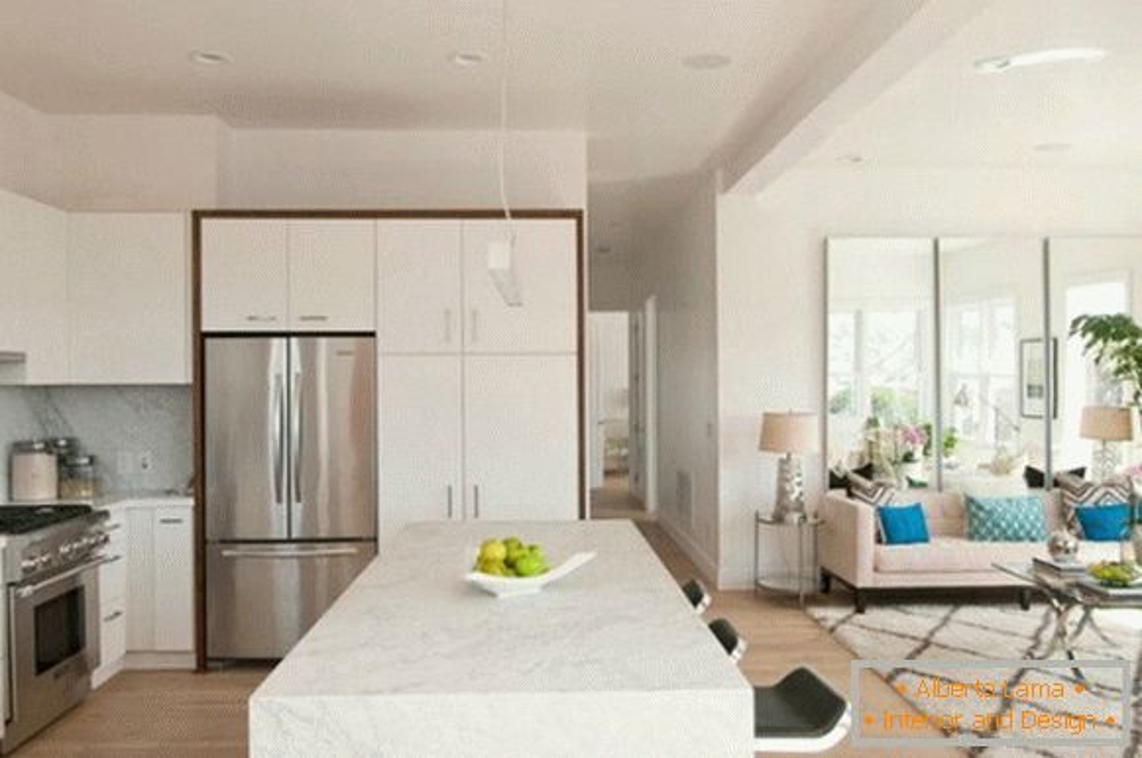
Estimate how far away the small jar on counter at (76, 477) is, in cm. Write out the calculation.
Edges: (78, 453), (78, 501)
Real span ≈ 24.2 cm
Span in pixels = 501 - 453 = 48 px
Focal length ≈ 980 px
Distance from the camera = focal length · real span / span in pixels = 980 · 24.2 / 48 = 494.1 cm
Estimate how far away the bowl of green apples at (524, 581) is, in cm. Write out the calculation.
Edges: (479, 589), (592, 551)
Real span ≈ 32.1 cm
Span in pixels = √((592 - 479)² + (589 - 551)²) = 119 px
Distance from the camera = focal length · real span / span in pixels = 980 · 32.1 / 119 = 264.4 cm
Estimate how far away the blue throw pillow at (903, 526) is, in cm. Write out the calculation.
Edges: (878, 523), (927, 523)
Real span ≈ 30.5 cm
Span in pixels = 927 - 878 = 49 px
Distance from the camera = focal length · real span / span in pixels = 980 · 30.5 / 49 = 610.0 cm
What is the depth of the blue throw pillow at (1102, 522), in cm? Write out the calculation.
Edges: (1075, 521), (1130, 522)
Real span ≈ 34.9 cm
Span in pixels = √((1130 - 1075)² + (522 - 521)²) = 55 px
Distance from the camera = focal length · real span / span in pixels = 980 · 34.9 / 55 = 621.9 cm
